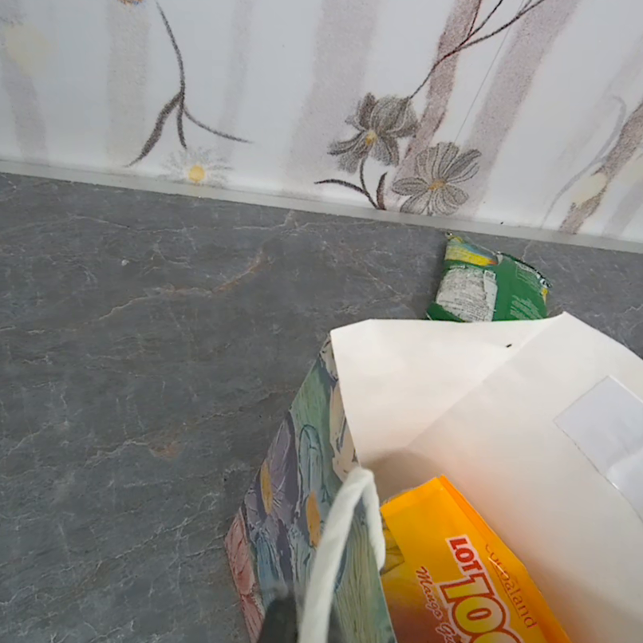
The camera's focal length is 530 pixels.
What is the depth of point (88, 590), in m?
0.36
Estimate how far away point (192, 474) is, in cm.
42.2
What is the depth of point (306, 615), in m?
0.08
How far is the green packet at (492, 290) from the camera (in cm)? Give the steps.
Physical span ≈ 11.8 cm
Edge pixels: (443, 277), (546, 306)
Span in pixels = √((546 - 443)² + (306 - 277)²) = 107 px
Distance from the camera = focal length × physical span / span in pixels = 530 × 11.8 / 107 = 58.4 cm
